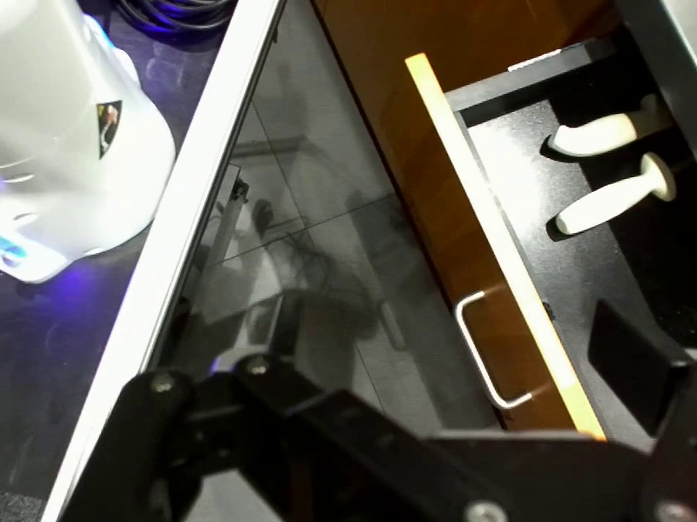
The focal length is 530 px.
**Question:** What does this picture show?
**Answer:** A robot's wrist camera looks down past black gripper parts at an open wooden drawer holding pale-handled objects, with a tiled floor and a white device on a dark surface to the left.

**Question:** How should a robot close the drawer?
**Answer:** Push its front panel gently inward.

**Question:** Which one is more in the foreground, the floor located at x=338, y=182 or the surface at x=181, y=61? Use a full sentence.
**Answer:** From the camera's viewpoint, the closer of the floor located at x=338, y=182 and the surface at x=181, y=61 is the surface at x=181, y=61.

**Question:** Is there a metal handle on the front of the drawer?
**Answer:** Yes, the drawer front has a curved metal handle.

